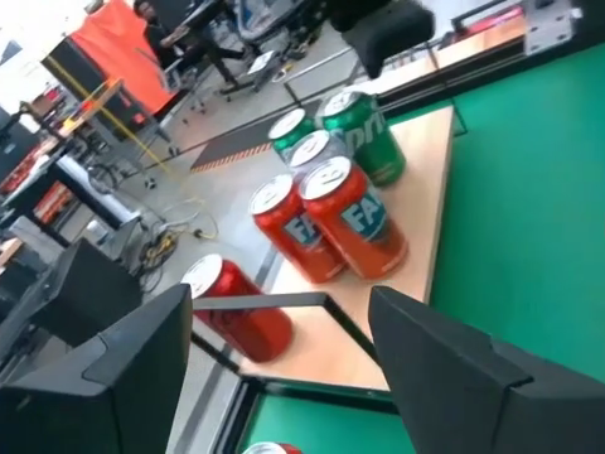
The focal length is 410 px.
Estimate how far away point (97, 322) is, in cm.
230.2
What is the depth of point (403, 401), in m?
0.09
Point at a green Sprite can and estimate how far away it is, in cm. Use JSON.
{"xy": [351, 114], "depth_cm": 45.7}
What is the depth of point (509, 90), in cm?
56.2
